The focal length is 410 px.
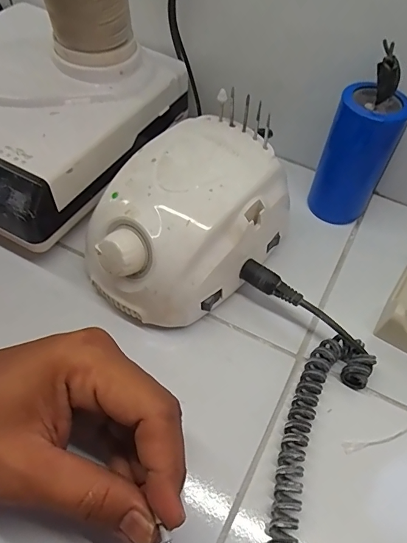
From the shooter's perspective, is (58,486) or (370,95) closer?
(58,486)

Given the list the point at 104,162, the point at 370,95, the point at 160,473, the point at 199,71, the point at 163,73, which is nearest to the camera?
the point at 160,473

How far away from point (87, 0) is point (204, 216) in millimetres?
167

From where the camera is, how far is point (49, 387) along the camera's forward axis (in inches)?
7.49

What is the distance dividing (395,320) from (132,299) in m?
0.176

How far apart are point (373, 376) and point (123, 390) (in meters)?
0.178

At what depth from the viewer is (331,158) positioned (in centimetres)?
33.2

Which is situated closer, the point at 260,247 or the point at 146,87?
the point at 260,247

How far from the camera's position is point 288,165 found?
39.4cm

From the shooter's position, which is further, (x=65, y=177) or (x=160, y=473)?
(x=65, y=177)

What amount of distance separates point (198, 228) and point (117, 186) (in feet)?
0.212

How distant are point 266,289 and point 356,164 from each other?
127 millimetres

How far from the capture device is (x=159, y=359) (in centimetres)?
27.9

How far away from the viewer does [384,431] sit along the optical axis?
0.842ft

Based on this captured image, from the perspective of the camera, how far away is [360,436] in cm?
25.4

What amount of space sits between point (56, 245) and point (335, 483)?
258 mm

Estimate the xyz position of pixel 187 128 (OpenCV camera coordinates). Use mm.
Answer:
(-11, -101, 300)

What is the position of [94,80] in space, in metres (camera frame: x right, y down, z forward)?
(-0.085, -0.148, 0.334)

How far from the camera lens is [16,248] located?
32.5 centimetres

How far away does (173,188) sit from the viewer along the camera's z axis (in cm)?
26.8

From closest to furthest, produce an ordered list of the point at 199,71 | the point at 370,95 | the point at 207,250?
1. the point at 207,250
2. the point at 370,95
3. the point at 199,71

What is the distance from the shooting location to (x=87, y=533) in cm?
21.7

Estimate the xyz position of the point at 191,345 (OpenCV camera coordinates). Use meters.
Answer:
(-0.008, 0.052, 0.286)
